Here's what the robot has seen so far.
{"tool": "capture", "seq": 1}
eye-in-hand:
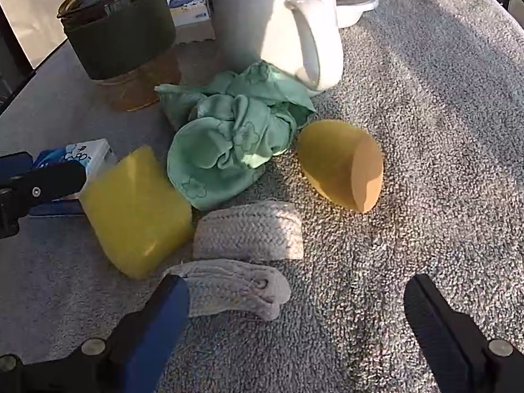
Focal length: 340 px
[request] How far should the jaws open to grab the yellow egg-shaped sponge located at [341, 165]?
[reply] 4.7 cm
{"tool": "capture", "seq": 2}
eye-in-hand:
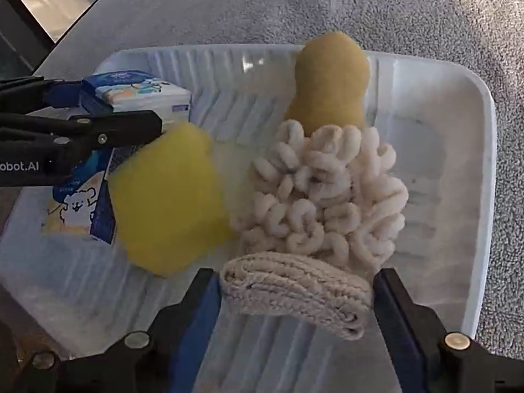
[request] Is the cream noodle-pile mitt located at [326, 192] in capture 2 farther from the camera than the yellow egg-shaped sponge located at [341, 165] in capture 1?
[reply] no
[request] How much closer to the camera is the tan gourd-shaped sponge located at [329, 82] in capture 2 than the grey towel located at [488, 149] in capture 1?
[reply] 5.7 cm
